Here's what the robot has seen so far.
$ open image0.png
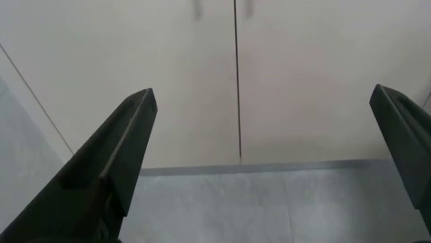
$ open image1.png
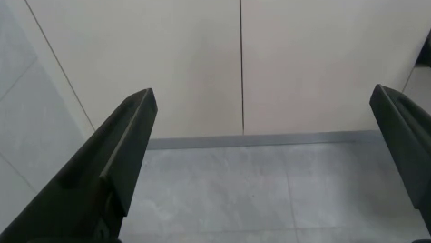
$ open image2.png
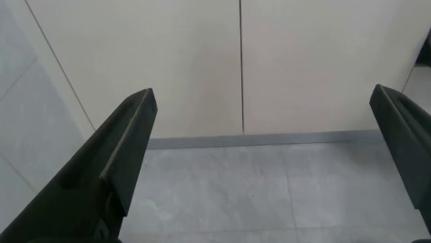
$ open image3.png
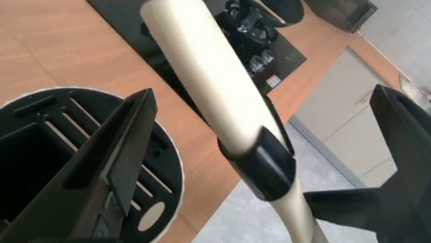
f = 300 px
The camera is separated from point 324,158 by 2.014 meters.
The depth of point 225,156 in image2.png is 0.972 meters.
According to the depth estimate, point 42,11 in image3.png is 0.534 meters from the camera.
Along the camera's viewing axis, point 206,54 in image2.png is 0.664 meters out.
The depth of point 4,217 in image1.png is 0.580 meters.
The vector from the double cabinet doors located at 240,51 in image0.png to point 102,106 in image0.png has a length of 0.312 meters.
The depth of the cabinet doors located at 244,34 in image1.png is 0.624 meters.
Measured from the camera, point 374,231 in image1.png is 0.770 meters away.
